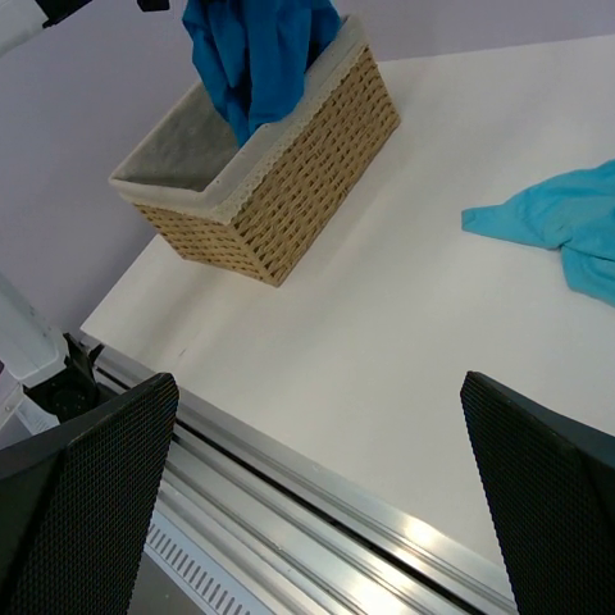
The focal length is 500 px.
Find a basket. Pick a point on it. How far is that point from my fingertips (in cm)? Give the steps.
Where the fingertips would meet: at (315, 378), depth: about 14.9 cm
Basket: at (237, 210), depth: about 61.1 cm
Forward = object depth - fingertip depth = 61.1 - 14.9 = 46.2 cm
Right of the fingertips: about -10.0 cm
Down from the fingertips: about -14.4 cm
Total distance = sqrt(forward^2 + right^2 + down^2) = sqrt(46.2^2 + (-10.0)^2 + (-14.4)^2) = 49.4 cm
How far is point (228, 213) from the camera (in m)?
0.602
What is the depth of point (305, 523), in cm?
48.0
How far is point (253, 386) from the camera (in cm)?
61.6
